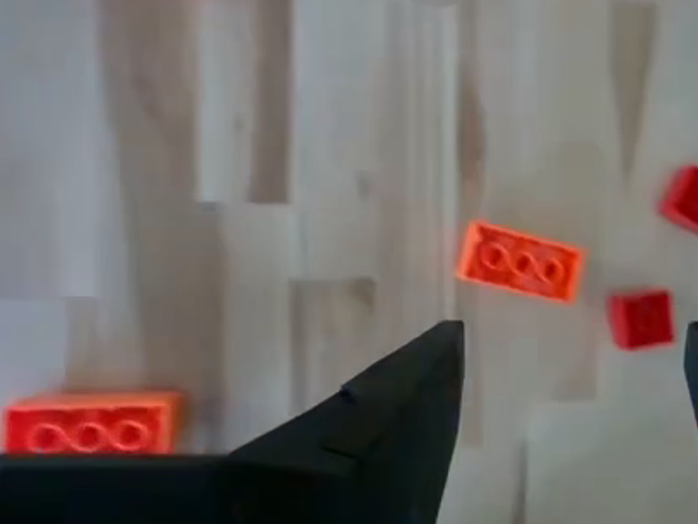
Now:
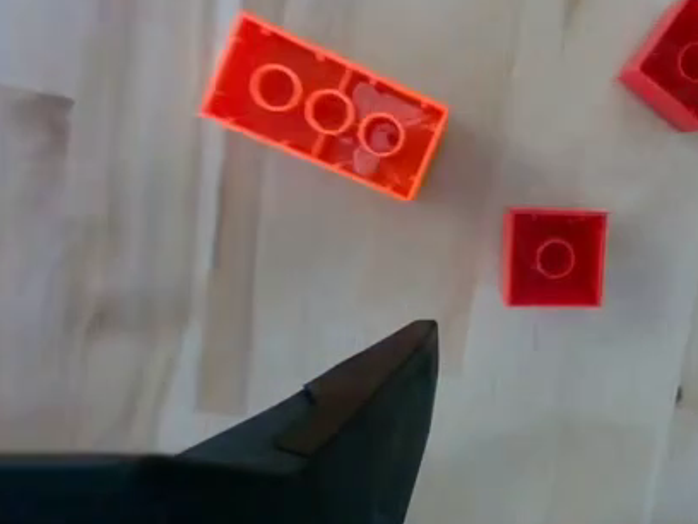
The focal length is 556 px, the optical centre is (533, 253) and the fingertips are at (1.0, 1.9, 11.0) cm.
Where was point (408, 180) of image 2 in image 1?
[564, 291]
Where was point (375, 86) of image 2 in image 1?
[543, 246]
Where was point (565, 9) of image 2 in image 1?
[623, 173]
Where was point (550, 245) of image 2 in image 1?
[644, 313]
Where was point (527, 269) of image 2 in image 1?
[634, 329]
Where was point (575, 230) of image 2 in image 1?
[655, 302]
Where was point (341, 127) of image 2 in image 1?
[530, 271]
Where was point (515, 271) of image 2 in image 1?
[628, 331]
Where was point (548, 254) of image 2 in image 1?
[644, 318]
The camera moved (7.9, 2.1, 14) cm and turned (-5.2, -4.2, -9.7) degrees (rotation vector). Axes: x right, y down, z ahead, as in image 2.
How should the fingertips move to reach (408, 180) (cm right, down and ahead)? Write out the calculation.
In image 1: (564, 291)
Lens distortion: small
Without the rotation = (564, 291) rotated by (5.2, 4.2, 9.7) degrees = (602, 249)
Parallax in x = 602 − 408 = 194 px
Pixels from centre = 602 − 533 = 69 px
Depth = (focal length × move right − pixels from centre × move ahead) ÷ parallax = (556 × 7.9 − 69 × 14) ÷ 194 = (4392.4 − 966) ÷ 194 = 3426.4 ÷ 194 = 17.7 cm
Right of the camera = (x − centre x) × depth ÷ focal length = (408 − 533) × 17.7 ÷ 556 = -4.0 cm
Down from the camera = (y − centre y) × depth ÷ focal length = (180 − 253) × 17.7 ÷ 556 = -2.3 cm
Offset = (right, down, depth) − fingertips = (-4.0, -2.3, 17.7) − (1.0, 1.9, 11.0) = (-5.0, -4.2, 6.7) cm
If I closed now, would that point be between the fingertips? no
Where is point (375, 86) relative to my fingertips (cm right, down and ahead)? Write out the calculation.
In image 1: (543, 246)
Lens distortion: small
Without the rotation = (543, 246) rotated by (5.2, 4.2, 9.7) degrees = (589, 201)
Parallax in x = 589 − 375 = 214 px
Pixels from centre = 589 − 533 = 56 px
Depth = (focal length × move right − pixels from centre × move ahead) ÷ parallax = (556 × 7.9 − 56 × 14) ÷ 214 = (4392.4 − 784) ÷ 214 = 3608.4 ÷ 214 = 16.9 cm
Right of the camera = (x − centre x) × depth ÷ focal length = (375 − 533) × 16.9 ÷ 556 = -4.8 cm
Down from the camera = (y − centre y) × depth ÷ focal length = (86 − 253) × 16.9 ÷ 556 = -5.1 cm
Offset = (right, down, depth) − fingertips = (-4.8, -5.1, 16.9) − (1.0, 1.9, 11.0) = (-5.8, -7.0, 5.9) cm
If I closed now, would that point be between the fingertips? no
